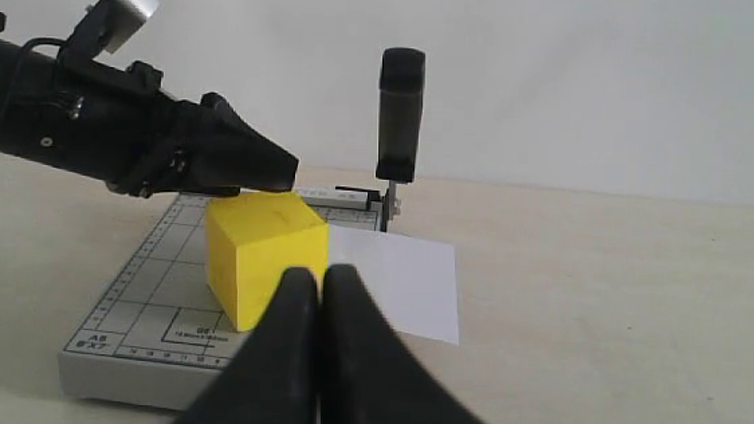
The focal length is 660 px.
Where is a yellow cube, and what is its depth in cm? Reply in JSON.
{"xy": [260, 234], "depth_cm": 39.8}
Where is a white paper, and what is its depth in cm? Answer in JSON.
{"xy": [407, 271], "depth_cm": 47.1}
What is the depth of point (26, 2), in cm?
71.0
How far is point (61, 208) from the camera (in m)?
0.625
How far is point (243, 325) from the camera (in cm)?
40.8
